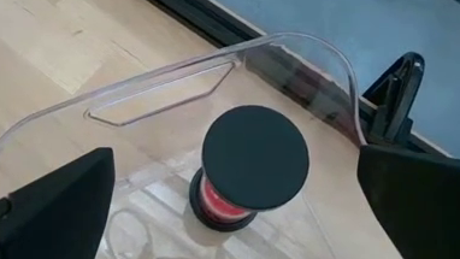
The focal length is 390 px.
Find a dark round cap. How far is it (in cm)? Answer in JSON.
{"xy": [255, 160], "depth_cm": 16.7}
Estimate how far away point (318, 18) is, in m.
1.394
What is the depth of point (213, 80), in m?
0.294
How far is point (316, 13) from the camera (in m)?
1.400
